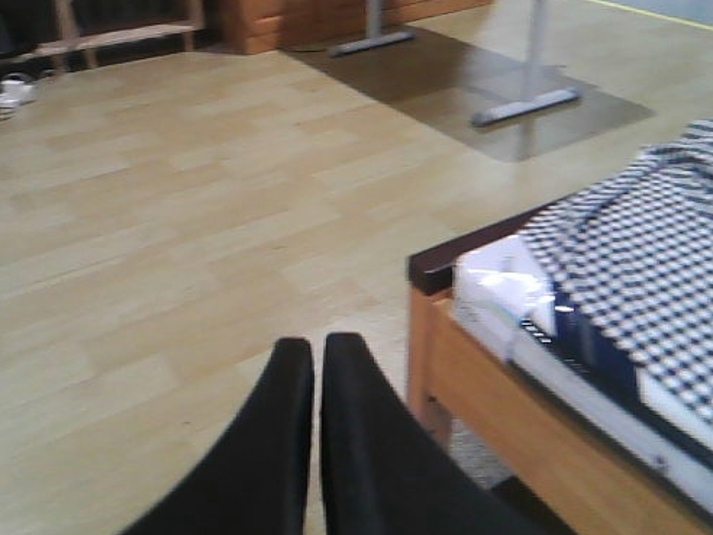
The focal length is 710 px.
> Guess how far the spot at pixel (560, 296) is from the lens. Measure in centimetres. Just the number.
88
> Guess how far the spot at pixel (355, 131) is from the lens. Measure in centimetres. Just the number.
258
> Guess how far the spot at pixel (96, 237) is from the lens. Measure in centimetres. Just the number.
197
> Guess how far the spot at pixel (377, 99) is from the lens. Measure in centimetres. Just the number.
284
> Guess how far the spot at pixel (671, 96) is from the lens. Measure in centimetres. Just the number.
284
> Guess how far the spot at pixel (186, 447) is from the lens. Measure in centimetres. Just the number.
135
